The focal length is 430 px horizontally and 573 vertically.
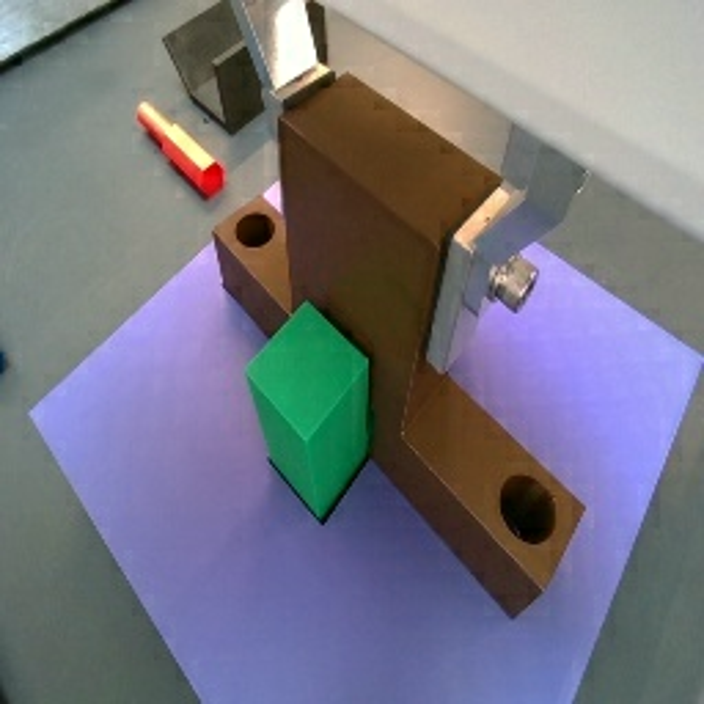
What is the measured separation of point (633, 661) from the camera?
19.9cm

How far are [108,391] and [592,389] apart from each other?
0.752 feet

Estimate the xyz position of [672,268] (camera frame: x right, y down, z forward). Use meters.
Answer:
(0.230, -0.046, 0.298)

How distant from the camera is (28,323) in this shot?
0.29 metres

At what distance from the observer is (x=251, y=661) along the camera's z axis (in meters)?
0.16

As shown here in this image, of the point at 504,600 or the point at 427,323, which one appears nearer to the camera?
the point at 427,323

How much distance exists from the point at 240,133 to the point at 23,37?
9.99 inches

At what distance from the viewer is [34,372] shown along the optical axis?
0.905 ft

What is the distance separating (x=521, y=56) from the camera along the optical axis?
6.3cm

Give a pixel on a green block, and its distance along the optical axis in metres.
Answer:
(309, 400), 0.139 metres

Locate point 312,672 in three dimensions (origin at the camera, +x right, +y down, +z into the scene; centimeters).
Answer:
(-1.1, 8.6, 15.4)

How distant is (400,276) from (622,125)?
0.240ft

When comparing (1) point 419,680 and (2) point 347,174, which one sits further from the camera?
(1) point 419,680

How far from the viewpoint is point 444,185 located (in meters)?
0.12

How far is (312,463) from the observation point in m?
0.14

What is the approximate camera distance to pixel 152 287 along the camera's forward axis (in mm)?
304

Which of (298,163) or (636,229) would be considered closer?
(298,163)

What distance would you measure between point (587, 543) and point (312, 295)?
0.436 ft
